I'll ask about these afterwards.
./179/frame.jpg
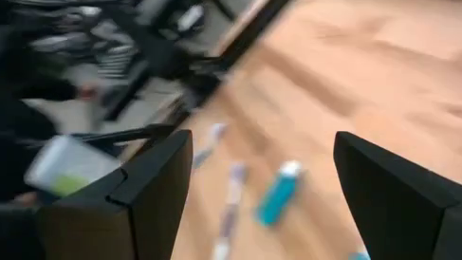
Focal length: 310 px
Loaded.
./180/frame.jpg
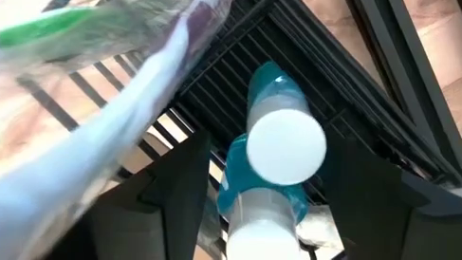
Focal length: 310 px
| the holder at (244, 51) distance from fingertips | 8.5 centimeters. |
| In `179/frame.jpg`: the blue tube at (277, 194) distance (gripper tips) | 33.4 centimeters. |
